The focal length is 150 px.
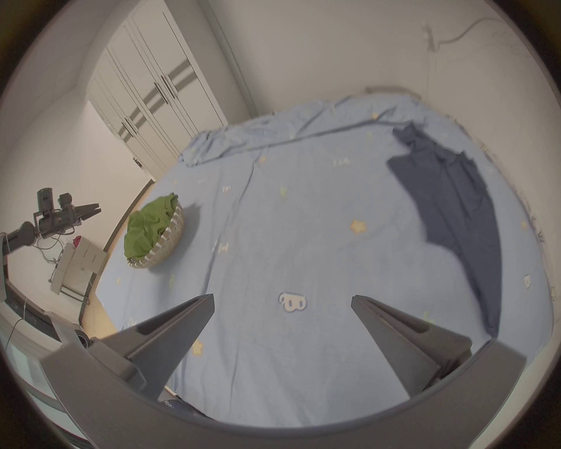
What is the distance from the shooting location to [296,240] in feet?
1.066

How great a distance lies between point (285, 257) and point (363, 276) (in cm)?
15.7

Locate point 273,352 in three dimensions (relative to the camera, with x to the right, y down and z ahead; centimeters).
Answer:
(-1.2, 21.5, 20.9)

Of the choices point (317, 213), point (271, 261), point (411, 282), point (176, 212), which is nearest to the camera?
point (411, 282)

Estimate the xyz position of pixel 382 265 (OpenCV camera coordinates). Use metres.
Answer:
(0.187, 0.074, 0.239)

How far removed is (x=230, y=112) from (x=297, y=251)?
4.513ft

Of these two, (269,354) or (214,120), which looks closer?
(269,354)

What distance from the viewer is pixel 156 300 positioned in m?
0.333

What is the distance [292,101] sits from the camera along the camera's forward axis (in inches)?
49.71

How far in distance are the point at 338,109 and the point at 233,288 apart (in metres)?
0.799

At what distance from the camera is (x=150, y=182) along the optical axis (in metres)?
2.594

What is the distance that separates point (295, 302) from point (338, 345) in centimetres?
10.4

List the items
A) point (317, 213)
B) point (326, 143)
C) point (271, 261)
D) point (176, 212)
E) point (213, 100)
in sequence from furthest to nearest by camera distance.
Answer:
point (213, 100), point (326, 143), point (176, 212), point (317, 213), point (271, 261)

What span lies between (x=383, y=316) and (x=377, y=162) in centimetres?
47.2

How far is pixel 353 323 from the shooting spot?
7.96 inches

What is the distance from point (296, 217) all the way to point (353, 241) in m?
0.144

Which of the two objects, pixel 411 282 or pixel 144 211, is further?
pixel 144 211

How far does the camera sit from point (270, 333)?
0.756 ft

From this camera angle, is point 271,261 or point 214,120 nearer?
point 271,261

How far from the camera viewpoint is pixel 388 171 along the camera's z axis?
356 mm

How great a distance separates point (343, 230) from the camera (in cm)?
30.4

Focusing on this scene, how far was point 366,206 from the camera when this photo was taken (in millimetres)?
319

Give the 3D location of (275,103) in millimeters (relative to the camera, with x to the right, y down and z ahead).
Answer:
(-49, -1259, 1310)
